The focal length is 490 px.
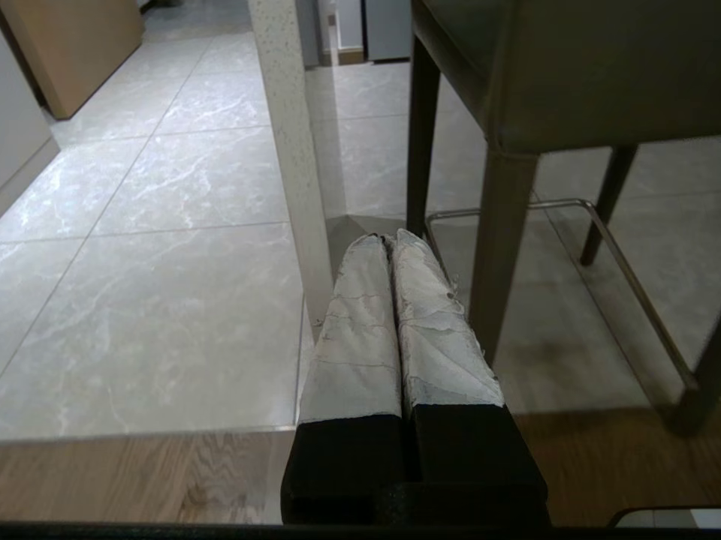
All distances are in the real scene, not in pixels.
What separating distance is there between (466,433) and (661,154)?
169.4cm

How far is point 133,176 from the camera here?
157.2cm

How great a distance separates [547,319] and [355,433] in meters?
1.02

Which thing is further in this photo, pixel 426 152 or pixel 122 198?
pixel 122 198

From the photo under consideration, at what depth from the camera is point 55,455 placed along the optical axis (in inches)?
32.90

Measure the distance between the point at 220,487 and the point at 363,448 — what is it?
81.3 cm

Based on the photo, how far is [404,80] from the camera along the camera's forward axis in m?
2.03

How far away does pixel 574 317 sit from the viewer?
1.02 metres

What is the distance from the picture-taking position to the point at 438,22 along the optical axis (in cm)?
61.0

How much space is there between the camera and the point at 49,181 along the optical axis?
1.57 m

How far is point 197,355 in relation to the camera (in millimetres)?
989

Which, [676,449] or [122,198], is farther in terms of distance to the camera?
[122,198]

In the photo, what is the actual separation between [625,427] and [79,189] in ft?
5.27

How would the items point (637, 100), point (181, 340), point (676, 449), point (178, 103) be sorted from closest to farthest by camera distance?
point (637, 100), point (676, 449), point (181, 340), point (178, 103)

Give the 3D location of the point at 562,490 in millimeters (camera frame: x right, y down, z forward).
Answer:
(314, 343, 757)

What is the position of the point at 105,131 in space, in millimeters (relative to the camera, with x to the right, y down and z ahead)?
(-992, -539, 1856)

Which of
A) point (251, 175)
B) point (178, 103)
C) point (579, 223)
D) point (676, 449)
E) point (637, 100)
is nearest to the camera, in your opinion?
point (637, 100)

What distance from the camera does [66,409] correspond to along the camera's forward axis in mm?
904

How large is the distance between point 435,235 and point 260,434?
2.179 feet

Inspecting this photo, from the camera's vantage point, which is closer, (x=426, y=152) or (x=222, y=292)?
(x=426, y=152)

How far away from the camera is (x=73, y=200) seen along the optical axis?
4.826 ft

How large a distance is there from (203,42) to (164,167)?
137.7 centimetres

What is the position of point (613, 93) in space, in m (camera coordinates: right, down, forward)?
(0.209, -0.146, 0.407)
